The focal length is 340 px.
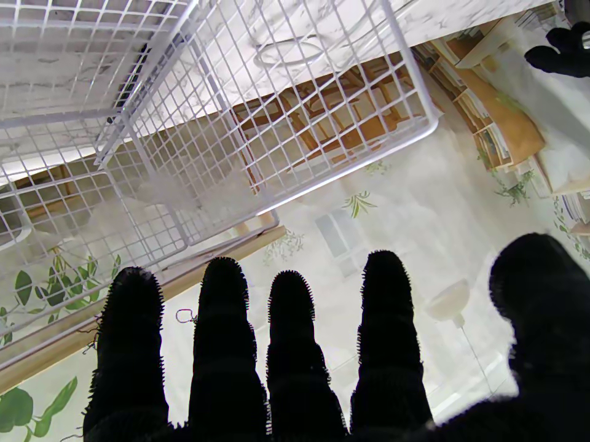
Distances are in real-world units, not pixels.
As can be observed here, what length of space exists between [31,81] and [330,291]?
595 mm

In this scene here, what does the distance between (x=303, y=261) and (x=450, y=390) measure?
0.44 m

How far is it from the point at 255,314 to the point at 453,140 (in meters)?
0.69

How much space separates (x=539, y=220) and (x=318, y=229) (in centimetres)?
70.8

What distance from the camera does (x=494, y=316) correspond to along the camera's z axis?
31.81 inches

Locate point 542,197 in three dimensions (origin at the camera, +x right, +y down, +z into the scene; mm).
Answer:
(751, -70, 996)

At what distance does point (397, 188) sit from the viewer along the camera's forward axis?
813 mm

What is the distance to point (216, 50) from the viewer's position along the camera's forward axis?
1.086ft

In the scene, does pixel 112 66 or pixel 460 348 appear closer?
pixel 112 66

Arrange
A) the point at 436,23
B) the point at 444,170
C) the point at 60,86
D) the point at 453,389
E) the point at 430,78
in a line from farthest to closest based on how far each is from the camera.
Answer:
1. the point at 430,78
2. the point at 444,170
3. the point at 453,389
4. the point at 436,23
5. the point at 60,86

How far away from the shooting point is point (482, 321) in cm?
79.4

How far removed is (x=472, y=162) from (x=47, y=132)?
3.062 ft

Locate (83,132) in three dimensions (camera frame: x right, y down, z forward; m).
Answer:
(-0.229, -0.095, 0.367)

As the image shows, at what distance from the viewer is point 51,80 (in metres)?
0.26

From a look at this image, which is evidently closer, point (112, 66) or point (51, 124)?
point (112, 66)

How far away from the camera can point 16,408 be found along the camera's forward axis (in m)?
0.57

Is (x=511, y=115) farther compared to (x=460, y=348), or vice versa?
(x=511, y=115)

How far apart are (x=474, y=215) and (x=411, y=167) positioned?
21.8cm

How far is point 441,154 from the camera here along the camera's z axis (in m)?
0.88

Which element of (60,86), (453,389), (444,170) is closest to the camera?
(60,86)

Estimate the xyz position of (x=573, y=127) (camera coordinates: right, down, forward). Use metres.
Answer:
(0.916, -0.307, 1.080)

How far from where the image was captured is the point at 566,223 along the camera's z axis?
1.03 metres

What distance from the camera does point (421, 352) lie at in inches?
28.96
